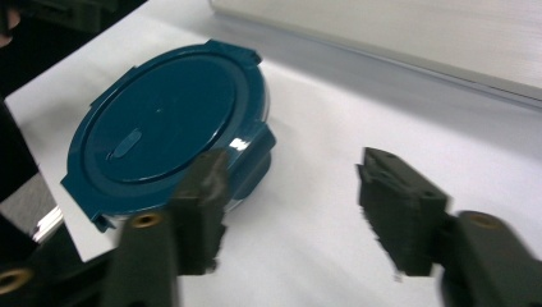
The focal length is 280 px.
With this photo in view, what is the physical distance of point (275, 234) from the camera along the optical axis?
0.195m

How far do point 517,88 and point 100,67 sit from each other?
1.528ft

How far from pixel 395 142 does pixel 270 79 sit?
13.9 cm

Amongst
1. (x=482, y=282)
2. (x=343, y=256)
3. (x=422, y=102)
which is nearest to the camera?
(x=482, y=282)

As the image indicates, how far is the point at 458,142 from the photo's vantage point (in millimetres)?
194

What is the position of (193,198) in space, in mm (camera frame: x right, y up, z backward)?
(-19, -11, -67)

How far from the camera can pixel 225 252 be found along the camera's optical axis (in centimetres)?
19.8

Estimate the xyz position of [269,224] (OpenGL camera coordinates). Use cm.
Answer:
(-0.1, -5.1, -20.1)

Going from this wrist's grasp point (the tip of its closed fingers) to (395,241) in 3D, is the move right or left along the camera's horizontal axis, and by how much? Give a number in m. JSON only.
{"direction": "right", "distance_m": 0.026}

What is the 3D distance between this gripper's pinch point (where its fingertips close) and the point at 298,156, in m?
0.114

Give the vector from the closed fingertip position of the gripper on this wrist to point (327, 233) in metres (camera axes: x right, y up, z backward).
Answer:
(0.030, -0.047, -0.074)

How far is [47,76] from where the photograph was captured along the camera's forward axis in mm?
414

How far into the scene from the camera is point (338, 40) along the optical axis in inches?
10.67

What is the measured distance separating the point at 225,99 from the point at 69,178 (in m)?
0.114

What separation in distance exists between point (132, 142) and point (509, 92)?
0.868 feet

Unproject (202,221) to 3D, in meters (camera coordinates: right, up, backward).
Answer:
(-0.017, -0.017, -0.069)

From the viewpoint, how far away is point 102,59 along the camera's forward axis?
0.403 metres

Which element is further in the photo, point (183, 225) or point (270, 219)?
point (270, 219)

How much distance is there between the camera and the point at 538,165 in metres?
0.172

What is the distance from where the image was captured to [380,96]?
0.769 ft

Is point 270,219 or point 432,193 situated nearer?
point 432,193

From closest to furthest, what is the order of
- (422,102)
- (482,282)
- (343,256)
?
(482,282) < (343,256) < (422,102)

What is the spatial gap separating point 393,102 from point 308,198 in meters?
0.107

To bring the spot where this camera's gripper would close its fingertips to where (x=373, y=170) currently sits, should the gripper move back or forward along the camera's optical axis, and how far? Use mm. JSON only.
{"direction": "back", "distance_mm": 22}

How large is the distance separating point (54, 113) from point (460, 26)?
1.509 ft

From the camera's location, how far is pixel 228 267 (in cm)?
19.1

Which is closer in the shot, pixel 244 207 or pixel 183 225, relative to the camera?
pixel 183 225
